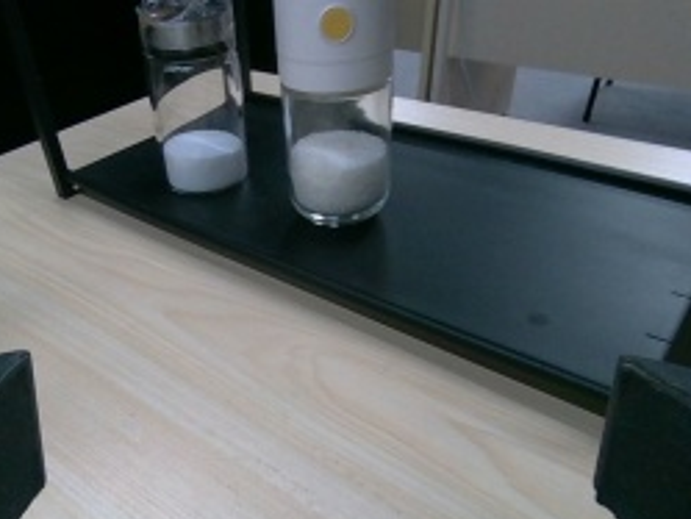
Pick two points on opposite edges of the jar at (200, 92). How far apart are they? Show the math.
Real size ≈ 5.7 cm
Edge pixels: (151, 100), (242, 87)
Size in pixels = sqrt((242 - 151)^2 + (100 - 87)^2) = 92 px
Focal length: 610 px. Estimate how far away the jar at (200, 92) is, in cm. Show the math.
Distance from the camera = focal length * real size / size in pixels = 610 * 5.7 / 92 = 37.8 cm
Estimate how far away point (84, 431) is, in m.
0.261
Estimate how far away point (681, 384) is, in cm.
7.8
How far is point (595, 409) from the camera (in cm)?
24.8
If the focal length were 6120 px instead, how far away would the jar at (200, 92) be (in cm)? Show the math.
Distance from the camera = focal length * real size / size in pixels = 6120 * 5.7 / 92 = 379.2 cm
